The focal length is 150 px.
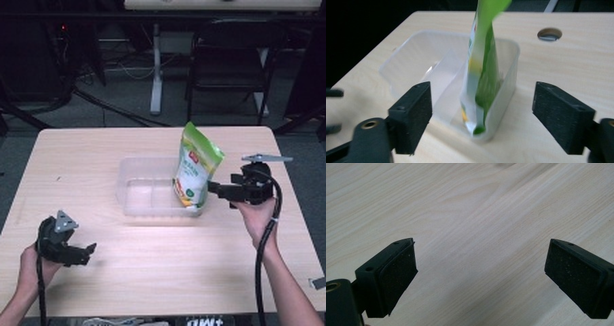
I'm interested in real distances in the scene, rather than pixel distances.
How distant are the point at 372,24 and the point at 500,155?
122.9cm

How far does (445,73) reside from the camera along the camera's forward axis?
31.5cm

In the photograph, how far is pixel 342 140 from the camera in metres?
0.325

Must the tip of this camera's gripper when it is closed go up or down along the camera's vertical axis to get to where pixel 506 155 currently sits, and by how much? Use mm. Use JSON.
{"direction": "down", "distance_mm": 101}

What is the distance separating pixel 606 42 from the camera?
279 millimetres

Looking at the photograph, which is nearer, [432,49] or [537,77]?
[537,77]

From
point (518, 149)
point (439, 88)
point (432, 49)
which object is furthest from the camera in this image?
point (432, 49)

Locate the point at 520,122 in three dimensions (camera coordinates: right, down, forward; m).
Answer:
(0.082, 0.065, 0.237)

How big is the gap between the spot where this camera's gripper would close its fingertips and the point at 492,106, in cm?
6.2

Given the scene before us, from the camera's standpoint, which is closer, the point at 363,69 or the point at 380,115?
the point at 380,115

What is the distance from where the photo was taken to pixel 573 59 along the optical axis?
278 mm

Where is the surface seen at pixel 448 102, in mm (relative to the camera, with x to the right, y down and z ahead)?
(-36, 36, 253)

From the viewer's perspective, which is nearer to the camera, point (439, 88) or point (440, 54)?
point (439, 88)

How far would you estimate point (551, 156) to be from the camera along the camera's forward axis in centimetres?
19.8

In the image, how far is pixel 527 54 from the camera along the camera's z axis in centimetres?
31.9

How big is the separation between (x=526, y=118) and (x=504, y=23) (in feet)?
0.916

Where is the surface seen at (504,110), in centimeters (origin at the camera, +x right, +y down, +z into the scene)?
(6.0, 5.0, 25.2)

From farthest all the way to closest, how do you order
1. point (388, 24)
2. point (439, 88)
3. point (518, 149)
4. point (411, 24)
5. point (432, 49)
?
point (388, 24) → point (411, 24) → point (432, 49) → point (439, 88) → point (518, 149)

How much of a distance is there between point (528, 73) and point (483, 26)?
22.0 centimetres

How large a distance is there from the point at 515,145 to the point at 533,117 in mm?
54

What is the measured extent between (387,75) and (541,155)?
0.983ft

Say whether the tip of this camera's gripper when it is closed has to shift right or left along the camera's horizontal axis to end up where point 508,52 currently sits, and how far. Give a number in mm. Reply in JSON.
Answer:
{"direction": "right", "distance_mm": 54}

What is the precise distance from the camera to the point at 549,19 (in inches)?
14.32

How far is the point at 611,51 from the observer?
26.6 cm

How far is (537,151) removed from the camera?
206 millimetres

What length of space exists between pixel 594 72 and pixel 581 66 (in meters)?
0.021

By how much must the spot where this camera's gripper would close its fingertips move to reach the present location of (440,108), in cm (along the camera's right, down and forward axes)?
(-5.6, 3.7, 12.8)
